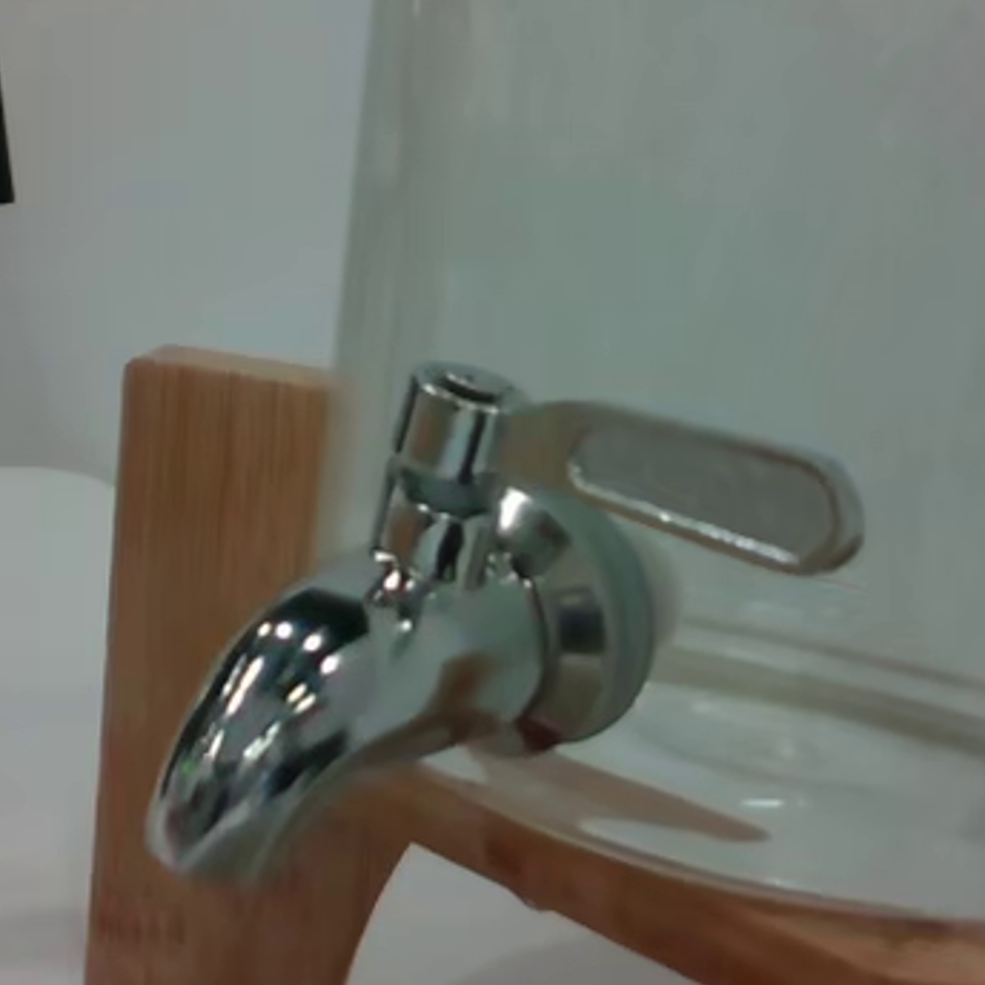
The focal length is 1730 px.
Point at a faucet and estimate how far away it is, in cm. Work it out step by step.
Position in the image: (502, 614)
Endpoints: (156, 796), (687, 426)
Apparent size = √((687 − 156)² + (796 − 426)²) = 647 px
Actual size ≈ 7.0 cm
Distance from the camera = focal length × actual size ÷ apparent size = 1730 × 7.0 ÷ 647 = 18.7 cm
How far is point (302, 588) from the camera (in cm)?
19.0
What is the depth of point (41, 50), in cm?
69.3
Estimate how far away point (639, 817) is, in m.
0.23
